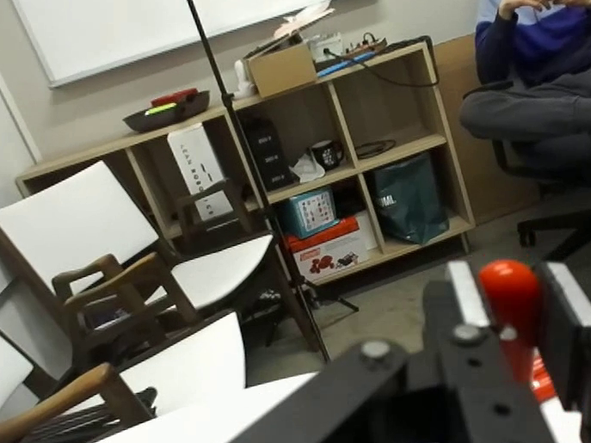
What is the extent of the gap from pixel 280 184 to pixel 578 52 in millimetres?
1045

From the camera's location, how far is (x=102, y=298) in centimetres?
152.2

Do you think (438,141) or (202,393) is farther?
(438,141)

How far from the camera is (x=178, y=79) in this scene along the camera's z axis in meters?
2.27

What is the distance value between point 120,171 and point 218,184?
422mm

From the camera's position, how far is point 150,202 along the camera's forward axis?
2151 mm

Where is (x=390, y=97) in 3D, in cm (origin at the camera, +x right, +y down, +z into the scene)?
(34.7, -45.0, 227.2)

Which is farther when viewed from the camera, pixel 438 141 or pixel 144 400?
pixel 438 141

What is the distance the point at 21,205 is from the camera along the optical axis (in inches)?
70.93

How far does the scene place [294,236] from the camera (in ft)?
7.36

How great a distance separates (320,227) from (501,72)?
797mm

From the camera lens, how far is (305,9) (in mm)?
2156

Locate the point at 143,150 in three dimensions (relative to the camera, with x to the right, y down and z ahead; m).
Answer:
(-0.489, -0.233, 2.169)

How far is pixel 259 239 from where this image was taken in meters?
1.90

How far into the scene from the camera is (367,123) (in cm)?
229.5

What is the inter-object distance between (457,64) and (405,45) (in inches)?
8.93

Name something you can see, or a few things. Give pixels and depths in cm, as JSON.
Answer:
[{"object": "spoon handle", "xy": [512, 295], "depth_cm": 14.9}]

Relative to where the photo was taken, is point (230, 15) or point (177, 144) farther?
point (230, 15)
